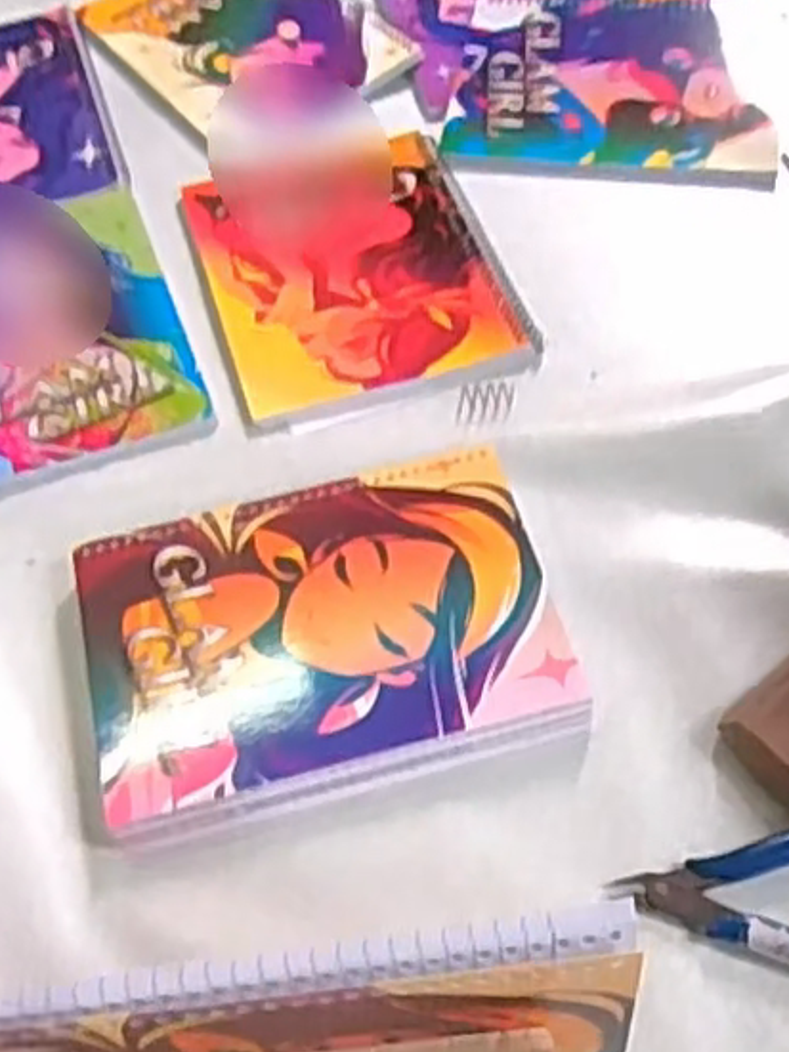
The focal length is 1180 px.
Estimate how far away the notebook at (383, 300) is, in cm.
63.8
